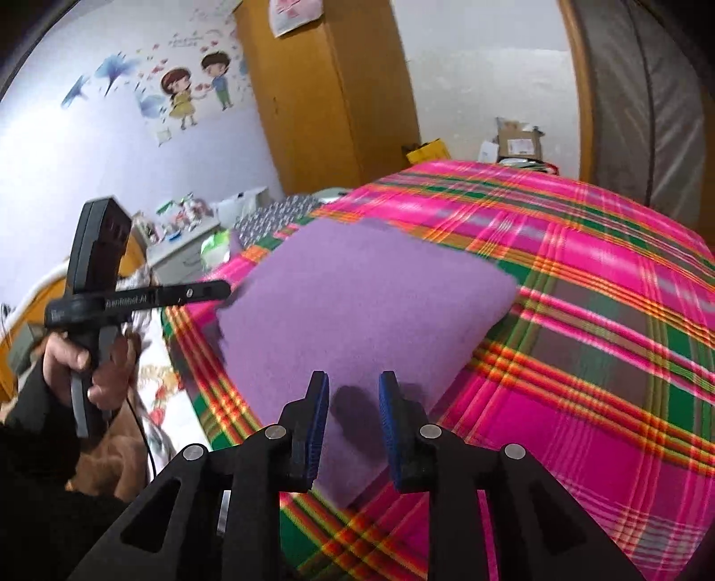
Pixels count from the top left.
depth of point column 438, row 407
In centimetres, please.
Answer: 15.6
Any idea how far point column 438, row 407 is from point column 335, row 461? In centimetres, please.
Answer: 7.3
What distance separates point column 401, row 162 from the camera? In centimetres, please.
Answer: 138.4
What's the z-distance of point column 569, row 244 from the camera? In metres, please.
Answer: 0.253
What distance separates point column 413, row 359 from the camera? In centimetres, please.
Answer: 14.5
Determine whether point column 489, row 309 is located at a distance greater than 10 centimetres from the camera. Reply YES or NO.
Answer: YES.
